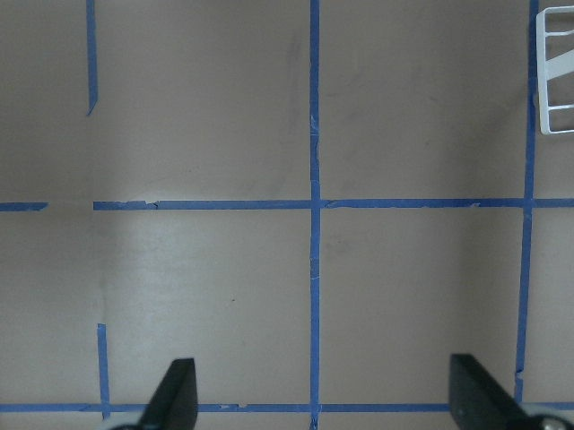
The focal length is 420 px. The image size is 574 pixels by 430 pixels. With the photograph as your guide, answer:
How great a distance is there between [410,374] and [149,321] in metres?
0.31

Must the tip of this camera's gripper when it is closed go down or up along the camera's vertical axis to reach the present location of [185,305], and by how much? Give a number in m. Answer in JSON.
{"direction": "down", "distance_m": 0.047}

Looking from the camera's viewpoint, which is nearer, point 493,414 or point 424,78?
point 493,414

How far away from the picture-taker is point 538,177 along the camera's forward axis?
464mm

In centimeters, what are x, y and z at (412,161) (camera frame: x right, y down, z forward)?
(13.7, -5.9, 46.4)

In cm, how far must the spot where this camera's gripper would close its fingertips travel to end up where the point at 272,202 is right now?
31.9

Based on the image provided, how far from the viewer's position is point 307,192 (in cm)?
46.8

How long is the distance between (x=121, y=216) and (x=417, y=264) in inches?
13.37

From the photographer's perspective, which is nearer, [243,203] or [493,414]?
[493,414]

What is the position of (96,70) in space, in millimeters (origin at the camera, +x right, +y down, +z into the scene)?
(-211, -159, 457)

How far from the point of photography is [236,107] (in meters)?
0.46

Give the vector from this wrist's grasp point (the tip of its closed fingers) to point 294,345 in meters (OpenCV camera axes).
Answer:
(-0.005, 0.093, 0.323)

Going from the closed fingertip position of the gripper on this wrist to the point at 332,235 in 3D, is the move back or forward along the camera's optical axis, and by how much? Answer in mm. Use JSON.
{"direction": "forward", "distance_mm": 312}

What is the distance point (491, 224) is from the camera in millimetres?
469

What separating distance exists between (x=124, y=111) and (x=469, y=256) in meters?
0.42

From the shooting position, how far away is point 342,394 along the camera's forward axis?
0.49m

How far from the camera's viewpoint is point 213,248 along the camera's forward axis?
18.67 inches

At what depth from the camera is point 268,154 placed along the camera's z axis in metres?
0.46

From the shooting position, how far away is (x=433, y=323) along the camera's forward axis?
0.48 meters

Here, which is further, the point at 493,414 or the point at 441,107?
the point at 441,107

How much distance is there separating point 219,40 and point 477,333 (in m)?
0.44

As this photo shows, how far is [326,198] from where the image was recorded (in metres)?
0.47

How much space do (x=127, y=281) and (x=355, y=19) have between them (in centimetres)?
38.7

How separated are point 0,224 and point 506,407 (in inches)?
20.94

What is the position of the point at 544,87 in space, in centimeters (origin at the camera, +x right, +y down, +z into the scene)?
(27.5, -13.8, 44.7)
